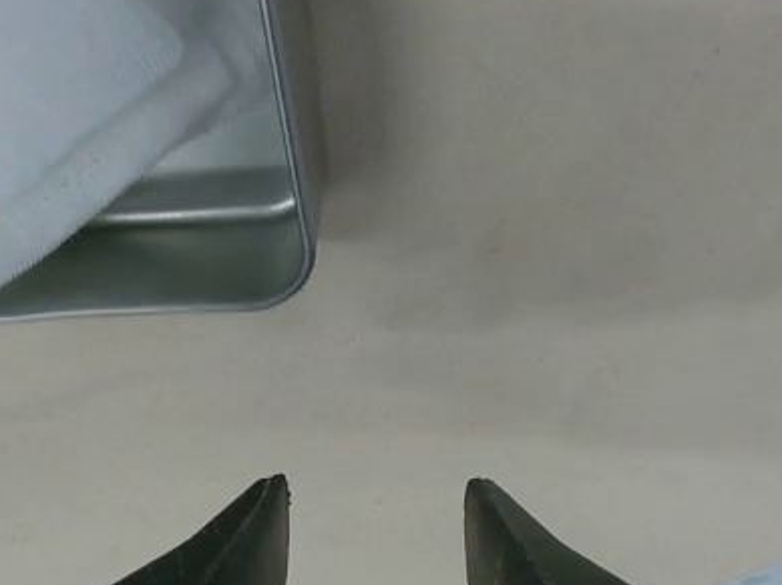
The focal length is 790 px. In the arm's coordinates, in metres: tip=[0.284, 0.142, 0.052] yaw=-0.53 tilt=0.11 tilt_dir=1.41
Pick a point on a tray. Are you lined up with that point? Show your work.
Tray: pixel (216, 234)
Going straight down, the gripper lands at: (384, 346)
Error right in the picture ≈ -0.032 m
Error up in the picture ≈ 0.033 m
Picture right, in the arm's axes = (cos(yaw), sin(yaw)) = (cos(-0.53), sin(-0.53)) = (0.863, -0.506)
Picture up, in the arm's axes = (-sin(yaw), cos(yaw)) = (0.506, 0.863)
Move = error right × picture right + error up × picture up = -0.032 × (0.863, -0.506) + 0.033 × (0.506, 0.863) = (-0.011, 0.045) m
New position = tip + move = (0.284, 0.142) + (-0.011, 0.045) = (0.273, 0.187) m
Length of the move = √((-0.011)² + 0.045²) = 0.046 m
Lined up (within 0.02 m)? 0.046 ≥ 0.02, so no
